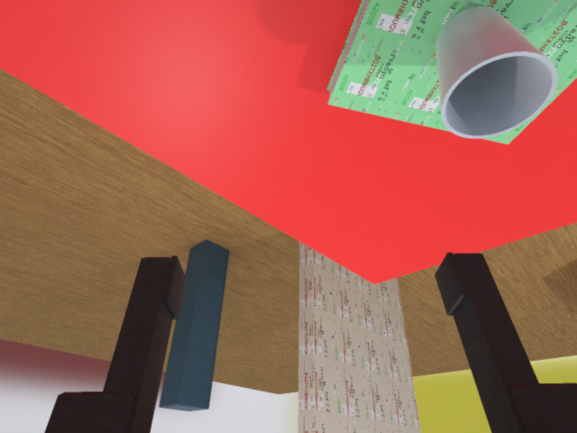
From the camera's point of view, which is nearer: the cup @ (493, 84) or pixel (43, 68)?
the cup @ (493, 84)
camera to pixel (300, 171) longer than camera to pixel (321, 301)? Answer yes or no.
no
Along the viewing direction, how far away is the book @ (406, 52)?
0.318 m
Find the depth of pixel (480, 239).
0.612 m
If I'm looking through this camera, how far away is pixel (450, 192)?
0.512 m
Which one is closer up, pixel (395, 174) or pixel (13, 254)?
pixel (395, 174)
